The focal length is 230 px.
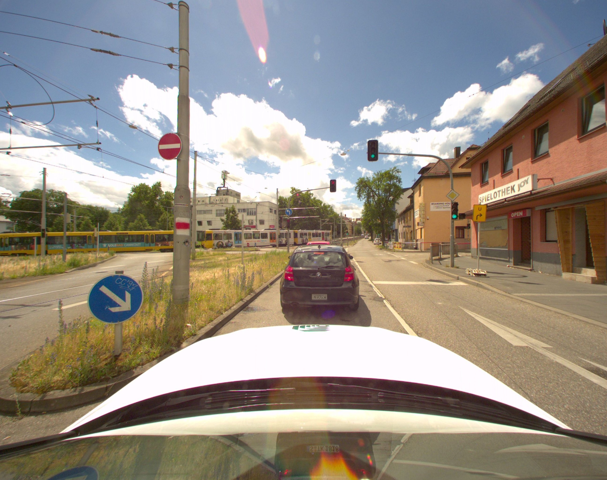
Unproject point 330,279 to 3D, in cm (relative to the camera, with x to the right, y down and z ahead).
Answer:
(44, 78, 445)

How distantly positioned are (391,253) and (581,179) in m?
17.3

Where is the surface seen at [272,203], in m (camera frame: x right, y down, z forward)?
(-11.21, -10.80, 71.34)

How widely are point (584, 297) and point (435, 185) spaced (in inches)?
916

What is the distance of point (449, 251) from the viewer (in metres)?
16.5

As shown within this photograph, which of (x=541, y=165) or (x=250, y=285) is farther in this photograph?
(x=541, y=165)

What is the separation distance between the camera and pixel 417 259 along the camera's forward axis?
16.8 m

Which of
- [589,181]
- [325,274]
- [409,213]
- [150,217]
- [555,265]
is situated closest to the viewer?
[325,274]

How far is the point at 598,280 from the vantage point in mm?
7034

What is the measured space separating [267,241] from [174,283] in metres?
40.4

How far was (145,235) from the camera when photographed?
35.2 meters

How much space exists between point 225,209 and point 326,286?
63092 mm

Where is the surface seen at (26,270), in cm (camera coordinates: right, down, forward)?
(-1304, 147, 1052)

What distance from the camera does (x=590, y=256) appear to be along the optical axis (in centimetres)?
716

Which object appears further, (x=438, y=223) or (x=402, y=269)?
(x=438, y=223)

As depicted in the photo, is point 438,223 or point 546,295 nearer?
point 546,295

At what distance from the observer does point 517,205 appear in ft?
32.5

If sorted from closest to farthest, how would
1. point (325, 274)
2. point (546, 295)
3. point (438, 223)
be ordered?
point (325, 274) → point (546, 295) → point (438, 223)

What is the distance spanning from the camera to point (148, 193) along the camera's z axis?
226 feet

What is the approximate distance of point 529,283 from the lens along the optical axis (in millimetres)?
7103

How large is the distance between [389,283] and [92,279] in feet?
38.2

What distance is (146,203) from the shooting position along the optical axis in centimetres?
6585

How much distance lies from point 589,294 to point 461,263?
7.25m
